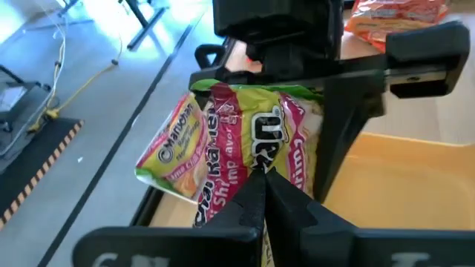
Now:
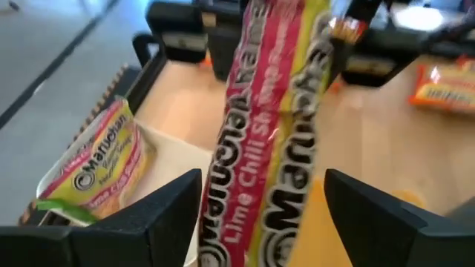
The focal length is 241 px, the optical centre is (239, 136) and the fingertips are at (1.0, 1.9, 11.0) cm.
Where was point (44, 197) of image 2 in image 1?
[139, 167]
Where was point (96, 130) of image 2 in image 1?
[171, 118]
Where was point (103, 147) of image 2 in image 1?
[177, 129]
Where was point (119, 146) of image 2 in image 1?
[190, 130]
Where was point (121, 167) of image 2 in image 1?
[192, 148]
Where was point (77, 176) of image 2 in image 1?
[160, 150]
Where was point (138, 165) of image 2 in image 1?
[206, 147]
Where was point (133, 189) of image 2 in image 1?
[204, 168]
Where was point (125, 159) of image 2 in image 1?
[195, 141]
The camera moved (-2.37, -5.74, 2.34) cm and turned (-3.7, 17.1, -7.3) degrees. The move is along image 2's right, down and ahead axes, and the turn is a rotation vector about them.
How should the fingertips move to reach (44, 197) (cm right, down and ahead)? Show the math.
Same point in image 1: (139, 167)
Lens distortion: small
Without the rotation = (139, 167) rotated by (3.7, -17.1, 7.3) degrees = (37, 135)
Disparity in y = 135 - 197 = -62 px
Pixels from centre = 135 - 136 = -1 px
Depth = (focal length * move down - pixels from centre * move ahead) / disparity = (241 * (-5.74) - (-1) * 2.34) / (-62) = (-1383.34 - (-2.34)) / (-62) = -1381 / (-62) = 22.3 cm
Right of the camera: about -18.3 cm
Down from the camera: about 5.8 cm
From the fingertips = (right, down, depth) - fingertips = (-18.3, 5.8, 22.3) - (1.0, 1.9, 11.0) = (-19.3, 3.9, 11.3) cm
Would closing now pinch that exact spot? no
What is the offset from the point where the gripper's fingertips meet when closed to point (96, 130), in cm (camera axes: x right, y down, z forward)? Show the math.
Same point in image 1: (171, 118)
Lens distortion: small
Without the rotation = (171, 118) rotated by (3.7, -17.1, 7.3) degrees = (87, 84)
Disparity in y = 84 - 130 = -46 px
Pixels from centre = 84 - 136 = -52 px
Depth = (focal length * move down - pixels from centre * move ahead) / disparity = (241 * (-5.74) - (-52) * 2.34) / (-46) = (-1383.34 - (-121.68)) / (-46) = -1261.66 / (-46) = 27.4 cm
Right of the camera: about -16.5 cm
Down from the camera: about -0.6 cm
From the fingertips = (right, down, depth) - fingertips = (-16.5, -0.6, 27.4) - (1.0, 1.9, 11.0) = (-17.5, -2.5, 16.4) cm
Would closing now pinch that exact spot? no
